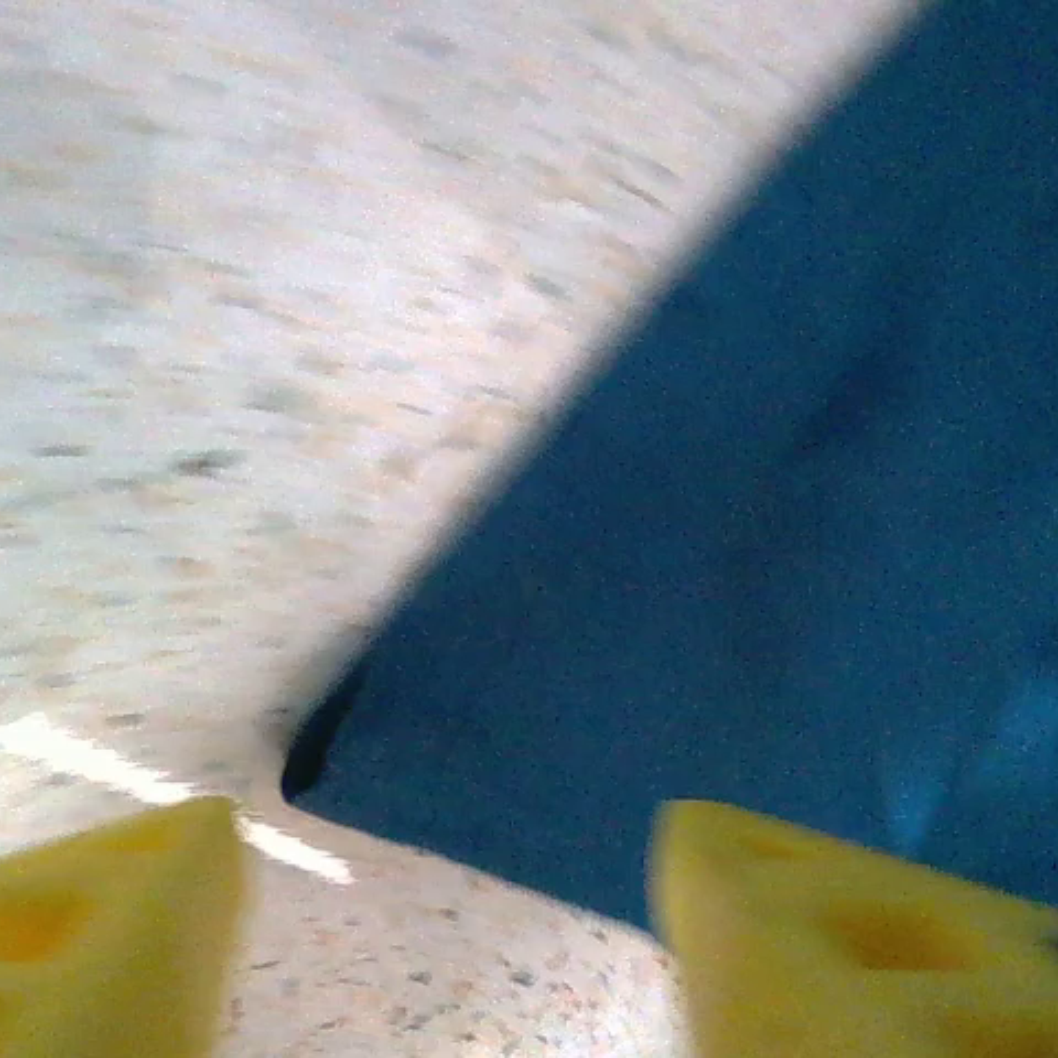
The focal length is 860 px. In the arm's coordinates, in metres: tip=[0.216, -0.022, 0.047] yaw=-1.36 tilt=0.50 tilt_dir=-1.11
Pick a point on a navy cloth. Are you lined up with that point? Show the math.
Navy cloth: at (810, 574)
Going straight down, the gripper lands at: (331, 685)
Error right in the image ≈ 0.087 m
Error up in the image ≈ 0.004 m
Image right, in the arm's axes = (cos(yaw), sin(yaw)) = (cos(-1.36), sin(-1.36)) = (0.209, -0.978)
Image up, in the arm's axes = (-sin(yaw), cos(yaw)) = (0.978, 0.209)
Move = error right × image right + error up × image up = 0.087 × (0.209, -0.978) + 0.004 × (0.978, 0.209) = (0.022, -0.084) m
New position = tip + move = (0.216, -0.022) + (0.022, -0.084) = (0.238, -0.106) m
Distance to move = √(0.022² + (-0.084)²) = 0.087 m
Lined up (within 0.02 m)? 0.087 ≥ 0.02, so no
